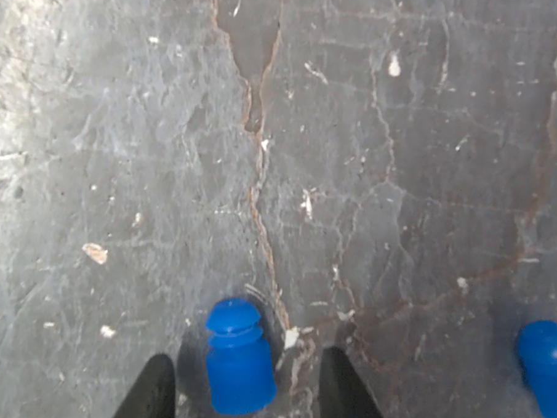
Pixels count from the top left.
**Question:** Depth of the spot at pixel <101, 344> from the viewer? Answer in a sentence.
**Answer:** It's 10.7 cm away.

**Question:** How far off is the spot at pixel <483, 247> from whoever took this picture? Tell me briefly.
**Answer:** Maybe 12.1 cm.

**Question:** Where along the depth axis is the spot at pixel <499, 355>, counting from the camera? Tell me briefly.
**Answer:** 12.7 cm.

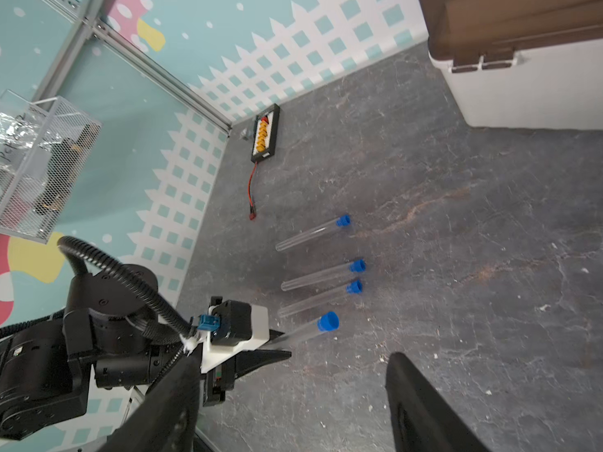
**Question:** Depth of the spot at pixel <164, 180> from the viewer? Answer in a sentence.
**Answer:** It's 79.7 cm away.

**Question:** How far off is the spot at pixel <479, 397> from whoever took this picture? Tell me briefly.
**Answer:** Maybe 28.9 cm.

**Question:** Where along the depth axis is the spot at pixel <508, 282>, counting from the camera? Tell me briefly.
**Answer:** 30.6 cm.

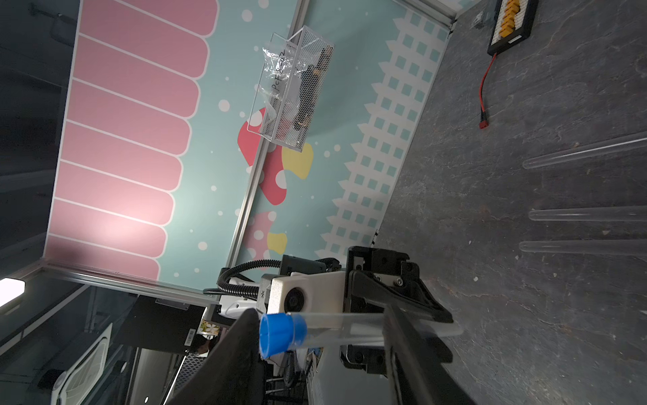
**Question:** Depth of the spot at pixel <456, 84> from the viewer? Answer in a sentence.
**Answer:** It's 56.1 cm away.

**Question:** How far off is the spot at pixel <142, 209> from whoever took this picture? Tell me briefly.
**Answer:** Maybe 67.9 cm.

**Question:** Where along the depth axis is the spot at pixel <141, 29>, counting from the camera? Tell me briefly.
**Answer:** 59.6 cm.

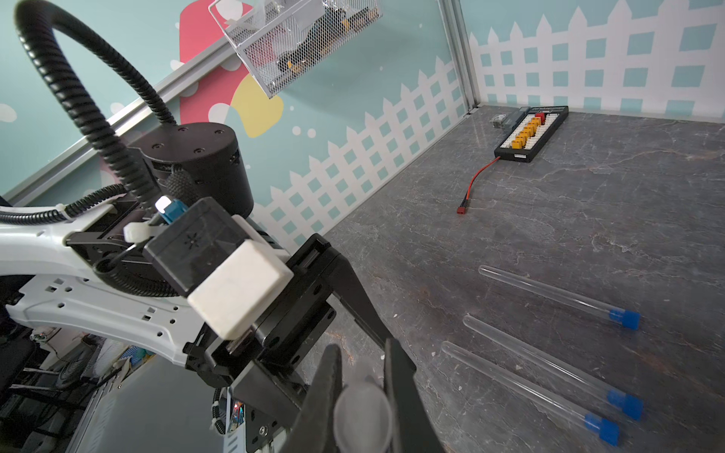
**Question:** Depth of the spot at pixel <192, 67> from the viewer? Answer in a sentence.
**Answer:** It's 47.7 cm away.

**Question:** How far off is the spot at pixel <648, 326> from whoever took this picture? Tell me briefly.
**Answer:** Maybe 25.4 cm.

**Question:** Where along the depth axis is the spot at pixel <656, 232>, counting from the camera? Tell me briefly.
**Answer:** 30.3 cm.

